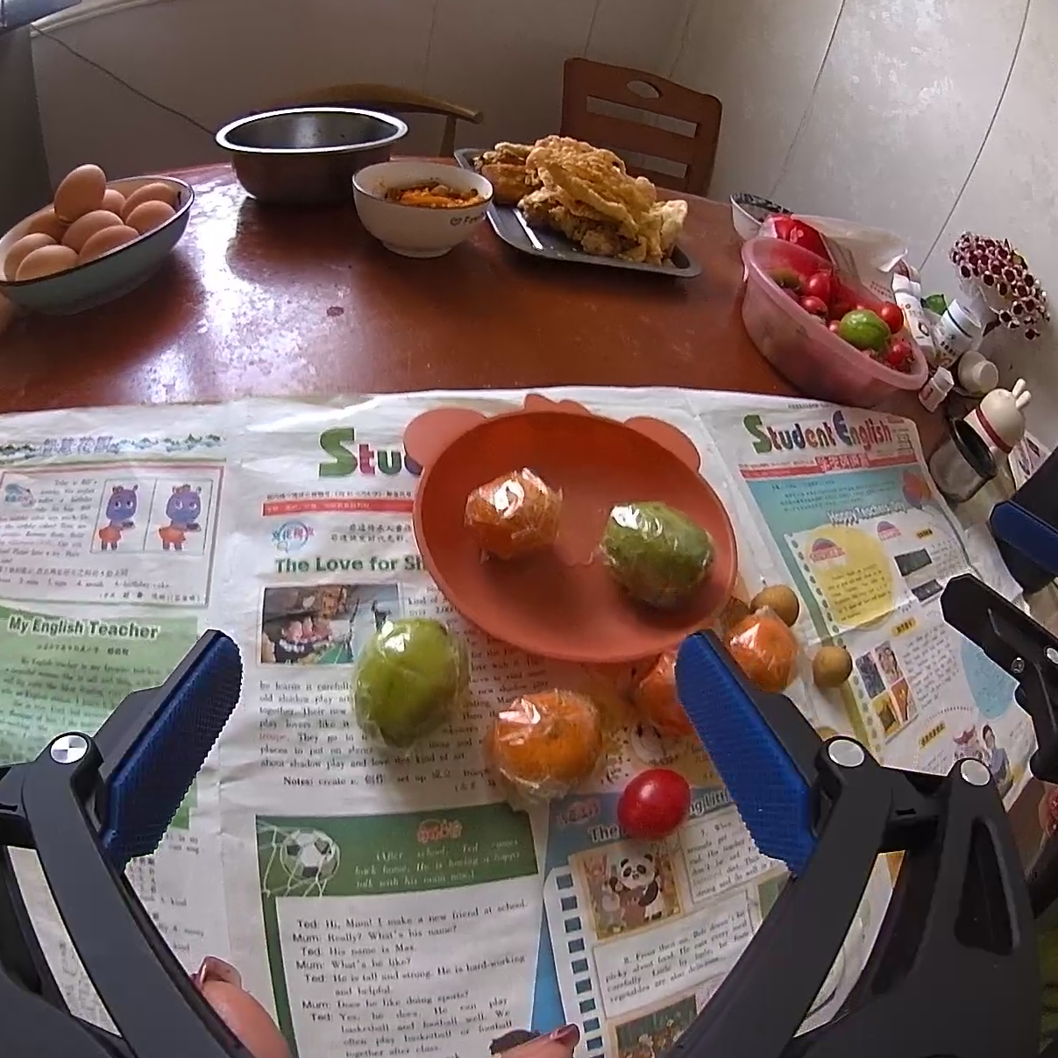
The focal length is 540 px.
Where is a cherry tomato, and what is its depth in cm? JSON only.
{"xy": [652, 801], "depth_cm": 16.9}
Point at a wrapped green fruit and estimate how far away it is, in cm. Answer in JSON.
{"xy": [657, 552], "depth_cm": 21.7}
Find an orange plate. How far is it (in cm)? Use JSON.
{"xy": [527, 607], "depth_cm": 23.2}
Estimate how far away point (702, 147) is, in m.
0.989
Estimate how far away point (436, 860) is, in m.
0.166
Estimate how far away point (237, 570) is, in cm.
22.6
